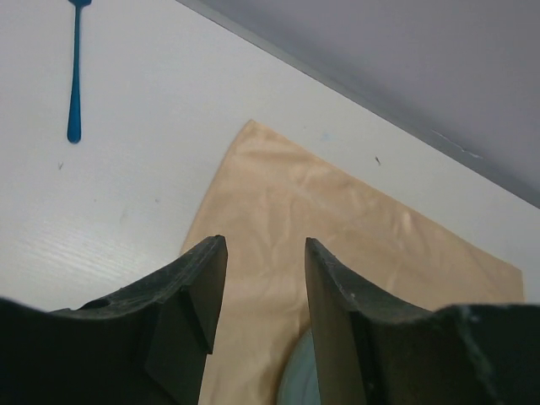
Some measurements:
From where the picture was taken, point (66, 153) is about 30.7 cm away.
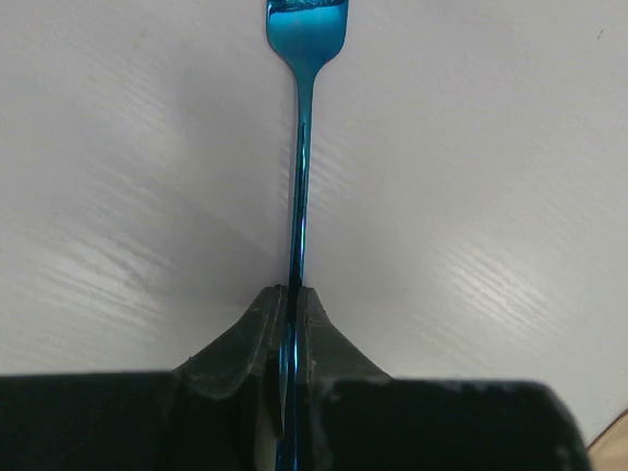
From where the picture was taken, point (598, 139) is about 15.8 cm away.
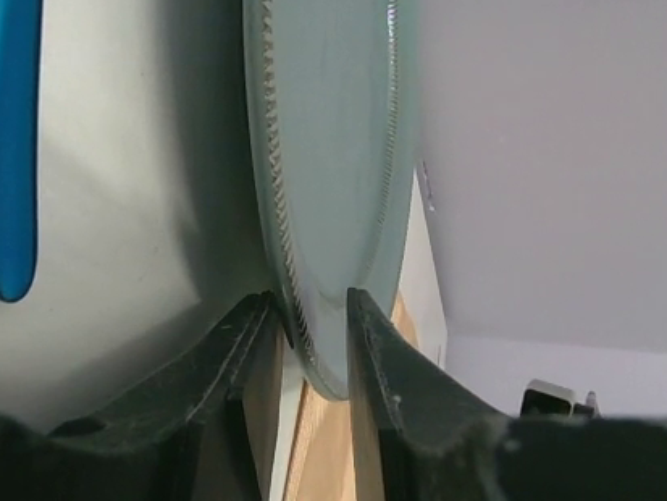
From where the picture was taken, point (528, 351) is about 102.8 cm away.
